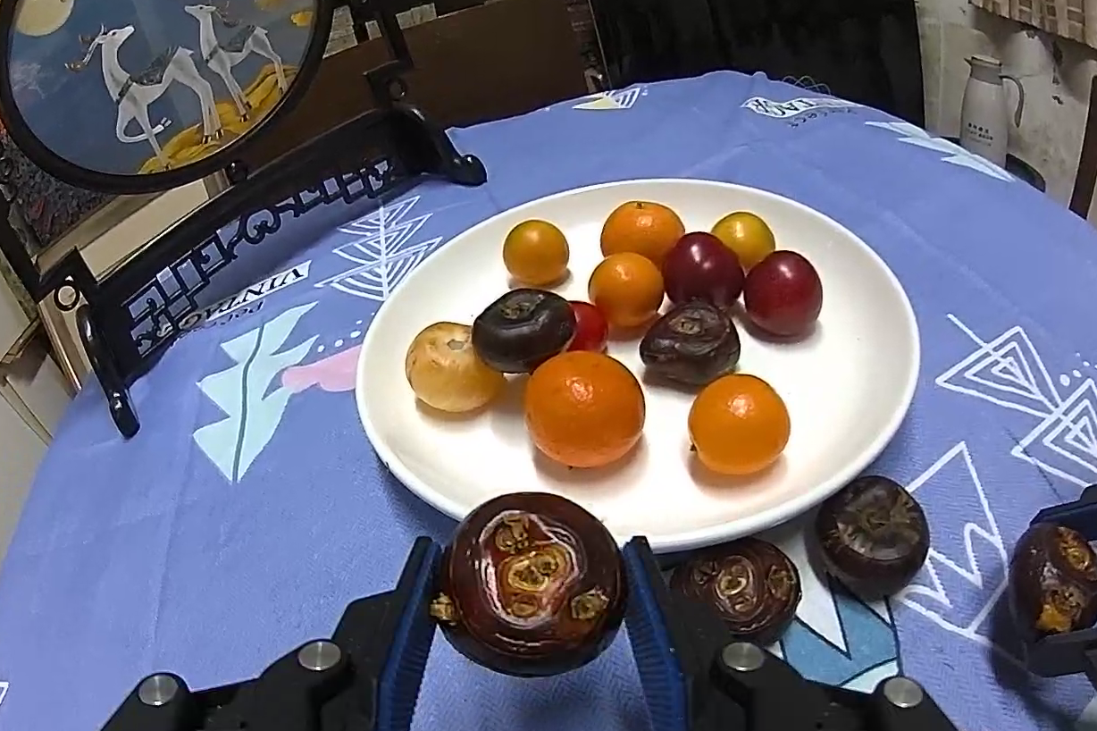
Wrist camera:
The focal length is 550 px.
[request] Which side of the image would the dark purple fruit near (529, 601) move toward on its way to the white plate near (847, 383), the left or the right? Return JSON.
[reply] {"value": "right"}
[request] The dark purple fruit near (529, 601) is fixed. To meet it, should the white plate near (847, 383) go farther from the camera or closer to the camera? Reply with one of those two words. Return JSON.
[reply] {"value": "closer"}
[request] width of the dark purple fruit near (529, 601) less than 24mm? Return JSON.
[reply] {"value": false}
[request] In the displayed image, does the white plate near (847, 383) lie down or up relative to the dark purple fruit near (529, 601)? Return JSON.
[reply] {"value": "up"}
